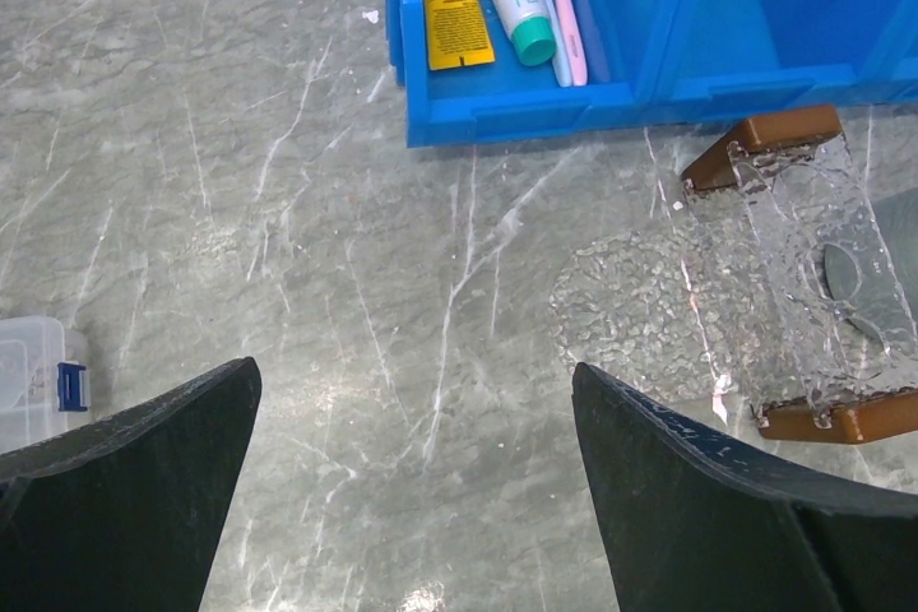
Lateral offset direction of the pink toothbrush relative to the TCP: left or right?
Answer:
right
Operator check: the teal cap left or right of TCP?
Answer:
right
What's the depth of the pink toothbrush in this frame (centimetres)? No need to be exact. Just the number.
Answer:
39
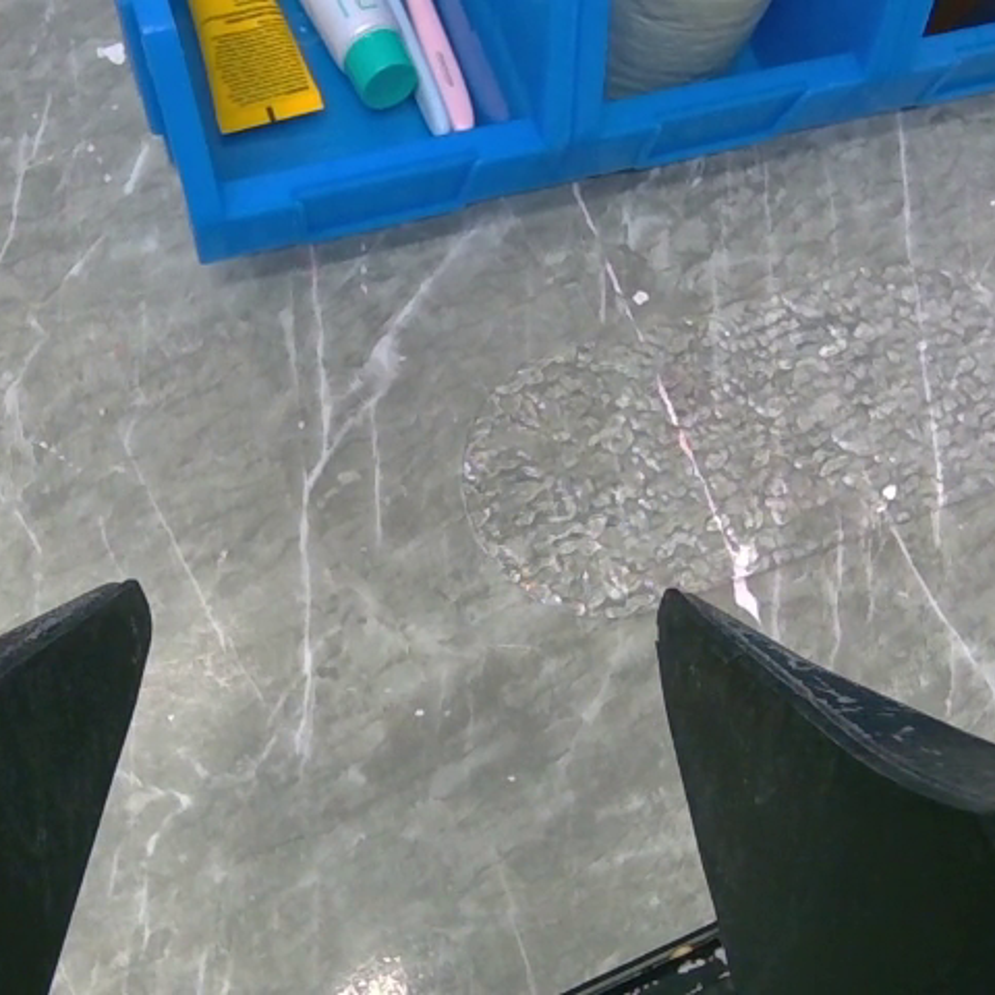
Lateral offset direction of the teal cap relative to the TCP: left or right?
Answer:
left
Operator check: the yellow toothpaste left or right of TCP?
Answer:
left
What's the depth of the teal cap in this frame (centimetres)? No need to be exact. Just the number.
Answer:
38
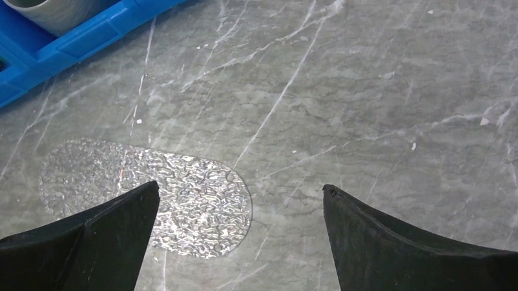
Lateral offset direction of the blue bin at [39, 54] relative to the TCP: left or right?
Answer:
left
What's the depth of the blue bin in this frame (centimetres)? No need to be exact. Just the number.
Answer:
33
